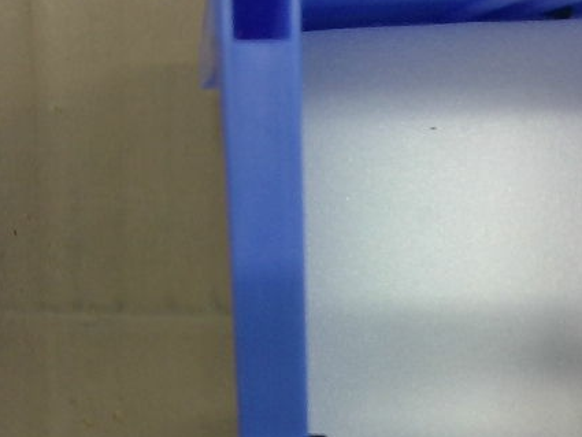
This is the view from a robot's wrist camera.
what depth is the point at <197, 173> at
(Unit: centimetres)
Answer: 26.2
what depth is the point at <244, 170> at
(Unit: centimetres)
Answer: 8.6
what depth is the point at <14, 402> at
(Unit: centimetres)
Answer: 27.2
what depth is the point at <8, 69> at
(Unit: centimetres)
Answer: 24.3
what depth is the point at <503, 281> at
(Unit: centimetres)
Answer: 28.2
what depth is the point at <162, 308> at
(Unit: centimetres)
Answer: 27.3
